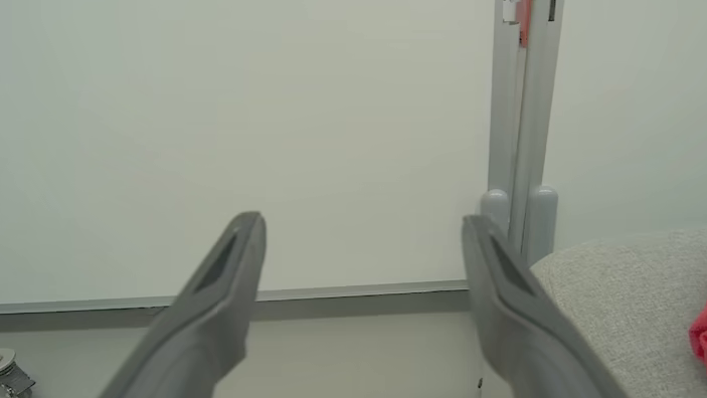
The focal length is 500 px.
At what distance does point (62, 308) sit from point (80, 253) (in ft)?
0.41

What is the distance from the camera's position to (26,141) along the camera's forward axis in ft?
2.20

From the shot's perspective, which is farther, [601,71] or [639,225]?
[639,225]

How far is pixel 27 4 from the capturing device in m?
0.58

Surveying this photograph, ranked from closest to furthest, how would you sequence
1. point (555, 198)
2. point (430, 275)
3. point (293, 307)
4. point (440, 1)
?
point (440, 1) → point (555, 198) → point (430, 275) → point (293, 307)

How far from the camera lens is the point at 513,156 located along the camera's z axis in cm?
68.0

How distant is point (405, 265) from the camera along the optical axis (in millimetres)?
759

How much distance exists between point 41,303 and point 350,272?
518mm

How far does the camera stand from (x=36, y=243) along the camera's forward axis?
0.75m

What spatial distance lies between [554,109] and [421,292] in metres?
0.34

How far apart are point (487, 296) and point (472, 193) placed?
62.9 centimetres

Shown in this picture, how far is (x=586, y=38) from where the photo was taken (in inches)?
23.49

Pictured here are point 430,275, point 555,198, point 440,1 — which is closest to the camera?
point 440,1

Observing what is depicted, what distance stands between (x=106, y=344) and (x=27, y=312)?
0.475 ft

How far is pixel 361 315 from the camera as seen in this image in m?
0.82

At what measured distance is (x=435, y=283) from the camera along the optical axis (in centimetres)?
77.5

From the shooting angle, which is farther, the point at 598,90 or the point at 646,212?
the point at 646,212

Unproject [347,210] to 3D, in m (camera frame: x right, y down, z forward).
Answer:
(-0.008, 0.017, 0.715)

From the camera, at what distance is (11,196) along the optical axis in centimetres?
71.0

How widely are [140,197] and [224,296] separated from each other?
0.69m

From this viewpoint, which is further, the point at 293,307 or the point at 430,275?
the point at 293,307

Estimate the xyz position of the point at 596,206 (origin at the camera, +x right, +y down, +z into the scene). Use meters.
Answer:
(0.346, 0.011, 0.704)

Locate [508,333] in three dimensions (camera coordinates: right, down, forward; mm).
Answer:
(26, 22, 82)
